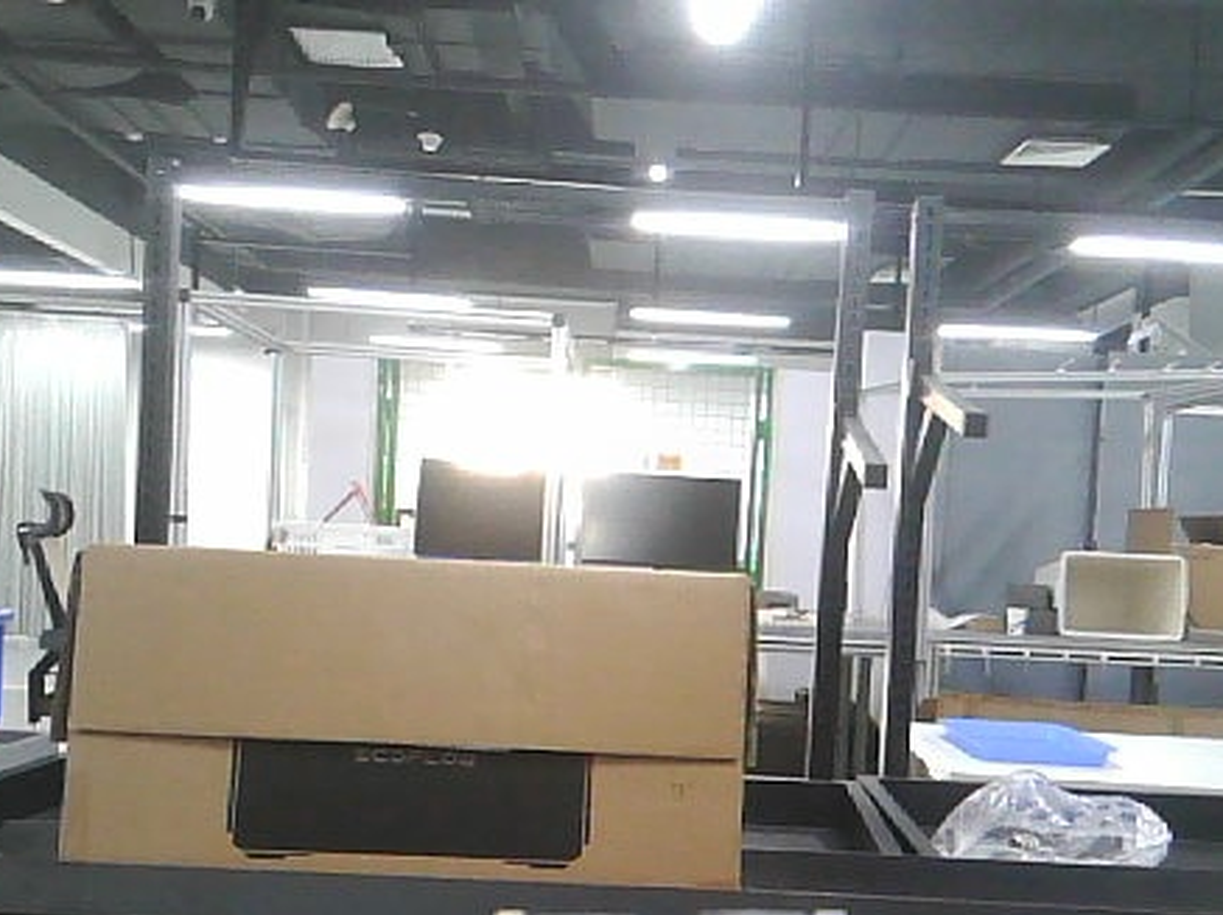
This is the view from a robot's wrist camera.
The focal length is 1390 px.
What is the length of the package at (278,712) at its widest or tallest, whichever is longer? 0.46m
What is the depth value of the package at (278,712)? 0.96m
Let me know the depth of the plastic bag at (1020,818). 1.73m
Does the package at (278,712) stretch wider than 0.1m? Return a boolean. true
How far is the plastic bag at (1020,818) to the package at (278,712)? 1.07m
